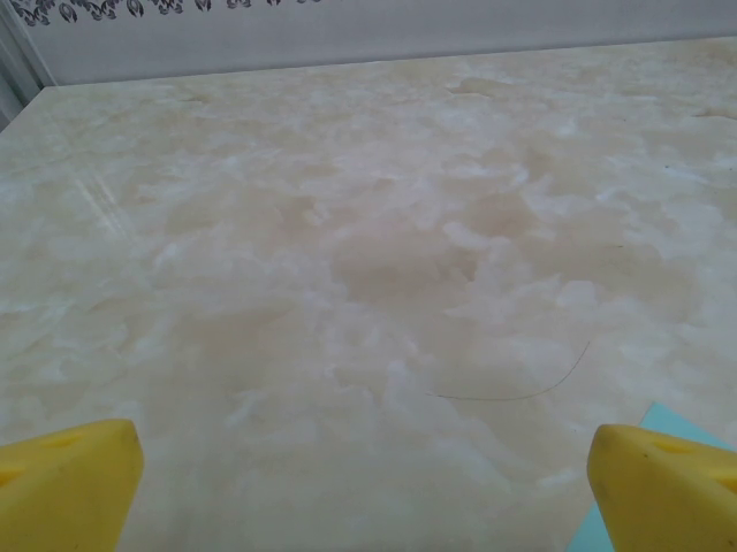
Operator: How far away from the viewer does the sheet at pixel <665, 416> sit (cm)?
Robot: The depth is 16.6 cm.
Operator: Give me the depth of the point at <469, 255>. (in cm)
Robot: The depth is 22.6 cm.
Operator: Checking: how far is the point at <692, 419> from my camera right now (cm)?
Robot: Roughly 16.5 cm from the viewpoint.
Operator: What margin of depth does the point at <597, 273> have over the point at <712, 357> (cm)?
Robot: Roughly 3.2 cm.
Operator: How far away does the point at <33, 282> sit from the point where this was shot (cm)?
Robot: Roughly 23.6 cm.
